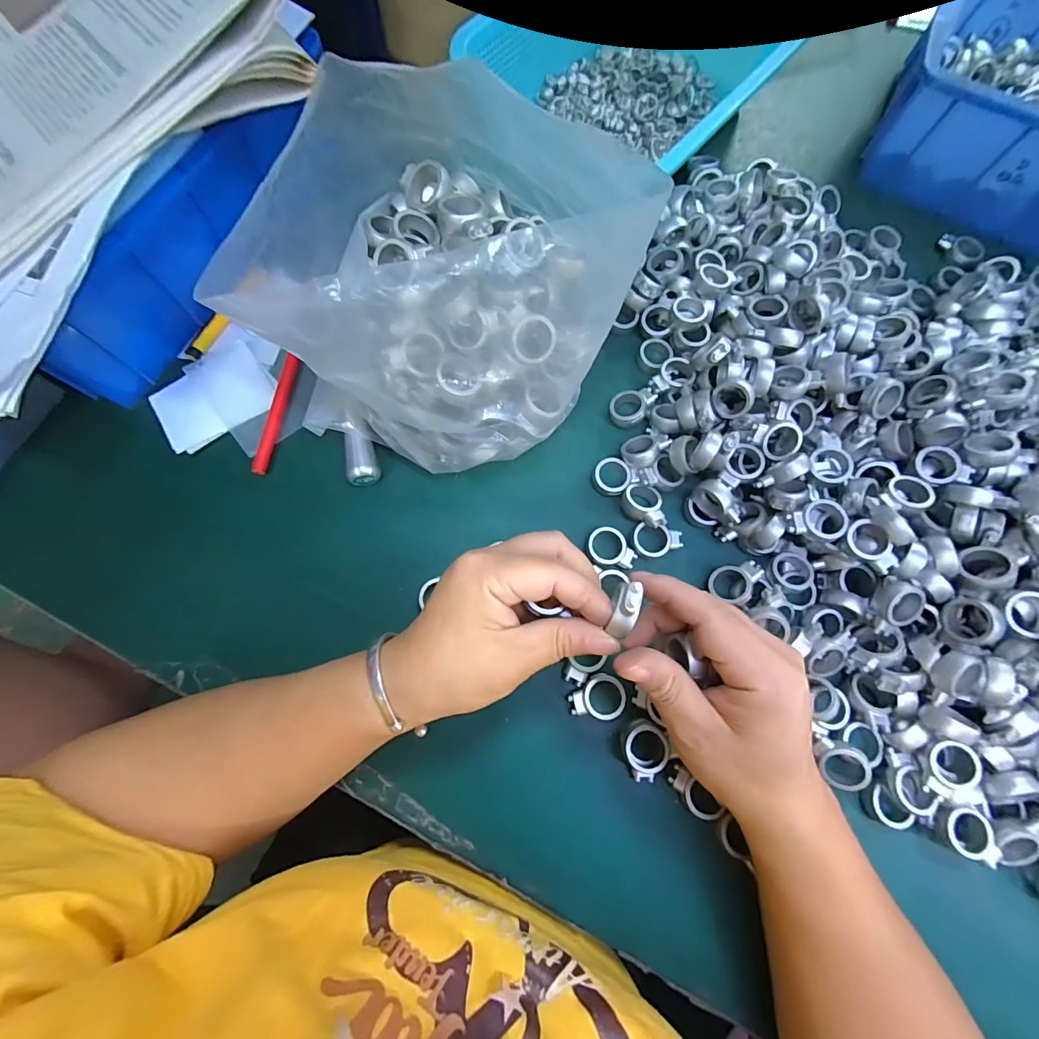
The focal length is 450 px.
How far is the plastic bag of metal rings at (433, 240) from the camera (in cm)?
25.9
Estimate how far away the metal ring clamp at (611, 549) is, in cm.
30.0
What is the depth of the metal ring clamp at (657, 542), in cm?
30.3
